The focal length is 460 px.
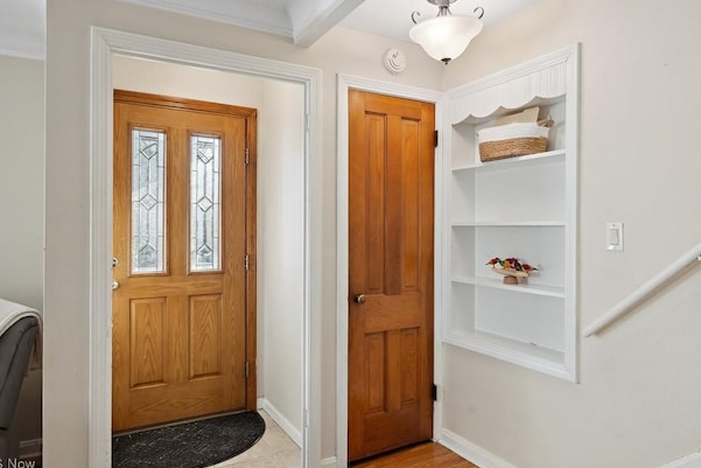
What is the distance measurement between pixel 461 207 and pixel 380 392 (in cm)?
121

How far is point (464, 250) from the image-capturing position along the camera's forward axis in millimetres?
2832

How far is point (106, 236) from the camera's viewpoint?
6.37 feet

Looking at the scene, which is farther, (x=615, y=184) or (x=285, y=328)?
(x=285, y=328)

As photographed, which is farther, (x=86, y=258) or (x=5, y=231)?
(x=5, y=231)

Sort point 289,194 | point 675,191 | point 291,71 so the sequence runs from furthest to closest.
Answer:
point 289,194, point 291,71, point 675,191

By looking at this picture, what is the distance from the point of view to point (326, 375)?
2475mm

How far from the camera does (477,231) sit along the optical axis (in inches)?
113

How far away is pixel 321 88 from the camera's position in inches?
96.0

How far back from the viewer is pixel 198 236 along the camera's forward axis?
3.12m

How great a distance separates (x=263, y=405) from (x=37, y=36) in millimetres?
2735

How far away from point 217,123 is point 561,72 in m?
2.16

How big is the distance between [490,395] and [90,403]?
1.98 meters

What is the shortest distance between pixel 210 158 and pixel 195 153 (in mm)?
104

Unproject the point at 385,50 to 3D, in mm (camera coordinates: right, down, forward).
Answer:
(202, -1062, 2639)

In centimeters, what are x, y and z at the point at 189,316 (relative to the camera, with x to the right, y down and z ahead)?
(-109, 56, 308)

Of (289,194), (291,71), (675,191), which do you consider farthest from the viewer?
(289,194)

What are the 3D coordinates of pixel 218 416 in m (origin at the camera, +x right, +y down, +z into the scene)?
(-0.92, 1.27, 3.19)

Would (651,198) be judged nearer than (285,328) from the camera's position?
Yes

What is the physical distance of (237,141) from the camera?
10.6 ft

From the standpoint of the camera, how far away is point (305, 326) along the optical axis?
96.4 inches

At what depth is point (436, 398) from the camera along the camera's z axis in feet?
9.37

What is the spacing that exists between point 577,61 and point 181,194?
242 centimetres
